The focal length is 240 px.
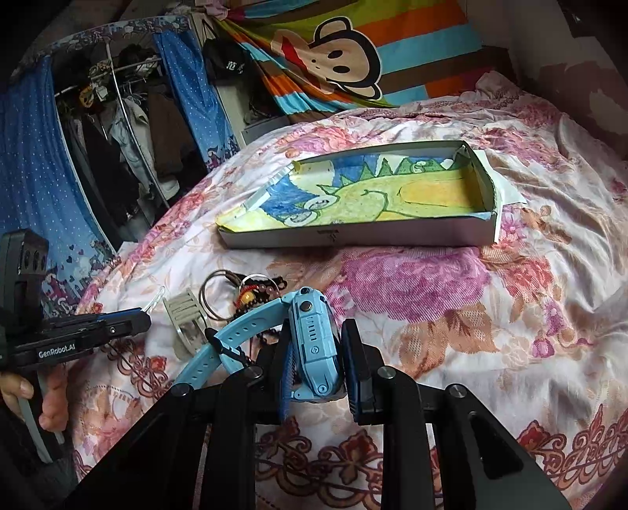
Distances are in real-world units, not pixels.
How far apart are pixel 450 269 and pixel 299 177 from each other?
386 mm

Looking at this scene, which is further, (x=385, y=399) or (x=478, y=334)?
(x=478, y=334)

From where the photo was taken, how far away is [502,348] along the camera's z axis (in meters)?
0.121

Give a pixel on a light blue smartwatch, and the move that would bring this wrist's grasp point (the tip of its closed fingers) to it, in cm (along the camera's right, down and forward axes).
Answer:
(311, 337), offset (-0.3, -0.6, -3.2)

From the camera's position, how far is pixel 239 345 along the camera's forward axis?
0.408 ft

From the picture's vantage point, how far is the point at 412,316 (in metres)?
0.159

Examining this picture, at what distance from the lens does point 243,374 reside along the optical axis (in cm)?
7.3

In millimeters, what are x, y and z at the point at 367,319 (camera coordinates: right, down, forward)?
(40, 42, 180)

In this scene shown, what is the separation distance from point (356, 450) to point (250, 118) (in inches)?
69.56

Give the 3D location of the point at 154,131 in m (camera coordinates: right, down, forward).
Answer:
(-0.798, -0.659, 0.860)

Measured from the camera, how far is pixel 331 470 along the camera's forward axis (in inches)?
3.75

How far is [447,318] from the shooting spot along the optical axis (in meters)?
0.146

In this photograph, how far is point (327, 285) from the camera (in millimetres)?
213

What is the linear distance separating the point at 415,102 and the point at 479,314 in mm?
1374

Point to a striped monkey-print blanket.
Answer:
(353, 51)

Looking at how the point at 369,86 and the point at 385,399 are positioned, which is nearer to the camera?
the point at 385,399

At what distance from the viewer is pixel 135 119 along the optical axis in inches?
30.93

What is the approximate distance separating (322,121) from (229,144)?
30.80 inches

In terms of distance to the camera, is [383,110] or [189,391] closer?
[189,391]
